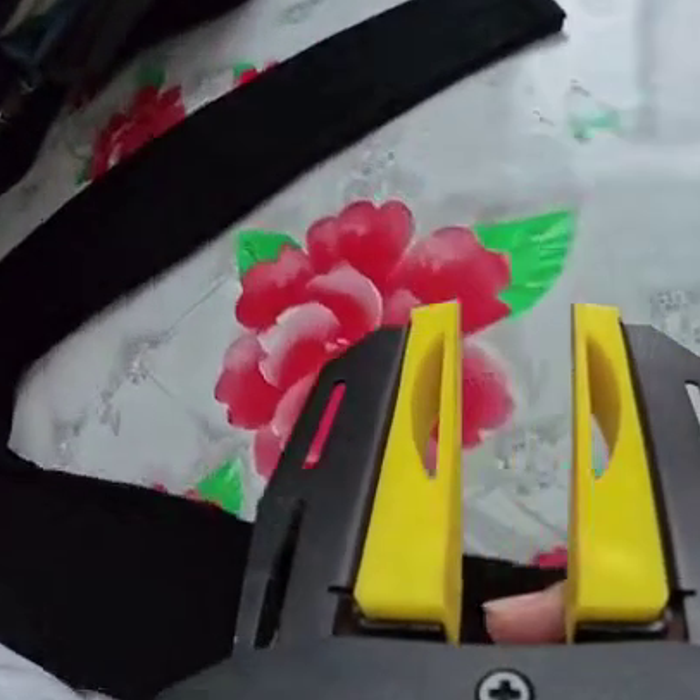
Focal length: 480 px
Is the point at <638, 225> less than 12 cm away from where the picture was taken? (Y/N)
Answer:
N
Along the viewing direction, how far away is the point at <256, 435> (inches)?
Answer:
around 12.2 in
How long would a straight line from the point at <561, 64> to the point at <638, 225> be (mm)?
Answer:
around 144 mm
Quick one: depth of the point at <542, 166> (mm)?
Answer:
around 273 mm
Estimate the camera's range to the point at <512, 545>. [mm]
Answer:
around 229 mm
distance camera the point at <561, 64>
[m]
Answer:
around 0.286 m
